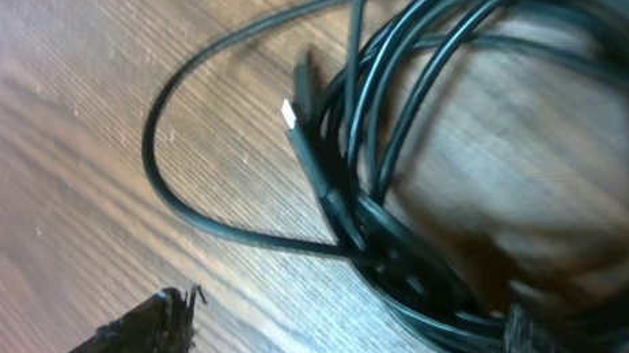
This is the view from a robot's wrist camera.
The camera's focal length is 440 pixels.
Along the camera's viewing axis, point [30, 240] is 0.279 m out.
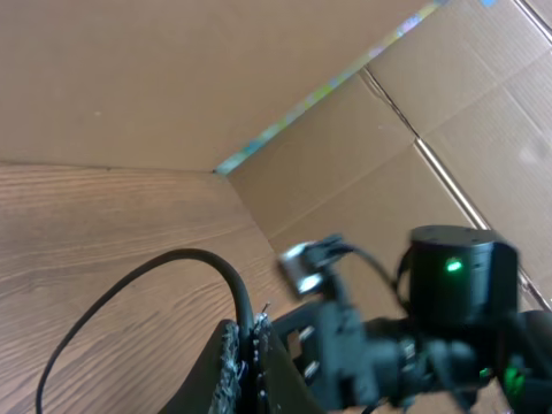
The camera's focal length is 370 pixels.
Along the camera's viewing axis, point [170, 359] is 0.487 m out.
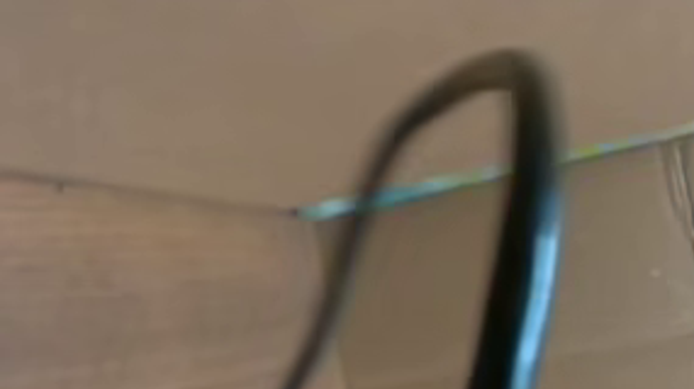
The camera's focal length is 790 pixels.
Along the camera's viewing axis, point [303, 173] is 0.723 m out.
